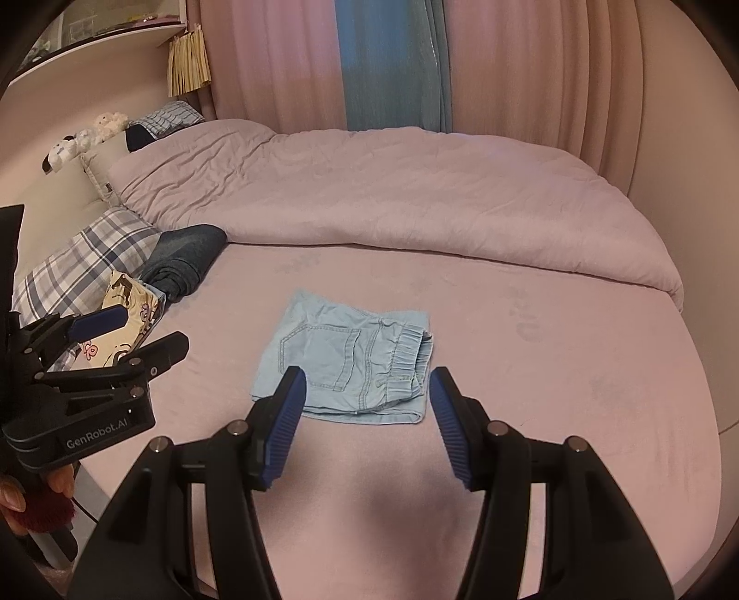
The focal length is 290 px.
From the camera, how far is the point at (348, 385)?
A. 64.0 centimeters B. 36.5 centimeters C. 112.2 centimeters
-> B.
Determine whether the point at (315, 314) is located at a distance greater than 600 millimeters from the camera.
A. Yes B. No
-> B.
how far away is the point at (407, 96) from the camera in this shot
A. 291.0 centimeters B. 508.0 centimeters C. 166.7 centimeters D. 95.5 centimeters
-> D.
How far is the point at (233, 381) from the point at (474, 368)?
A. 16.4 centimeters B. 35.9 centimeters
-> B.
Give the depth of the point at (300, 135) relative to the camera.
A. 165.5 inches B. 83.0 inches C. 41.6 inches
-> C.
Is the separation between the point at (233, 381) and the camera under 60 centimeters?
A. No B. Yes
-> B.
